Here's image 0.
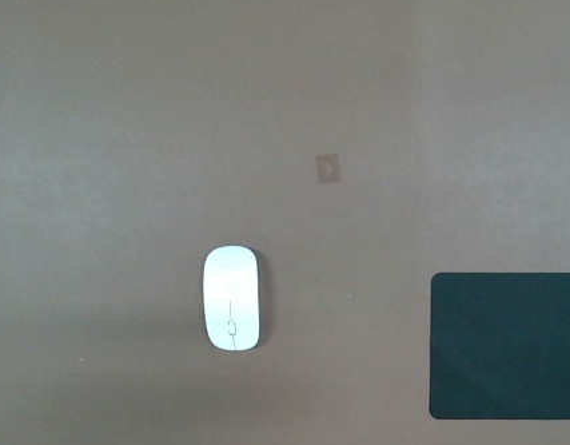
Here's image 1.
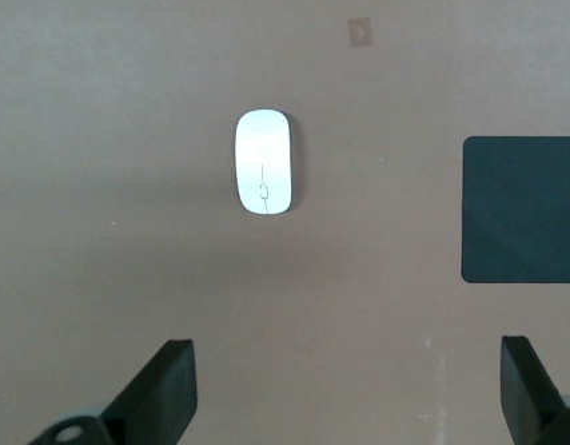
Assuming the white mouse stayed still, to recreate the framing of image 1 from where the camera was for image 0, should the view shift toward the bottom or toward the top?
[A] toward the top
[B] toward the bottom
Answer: [B] toward the bottom
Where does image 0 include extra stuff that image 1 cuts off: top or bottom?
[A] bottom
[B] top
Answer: [B] top
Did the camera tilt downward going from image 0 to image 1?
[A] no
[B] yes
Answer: [B] yes
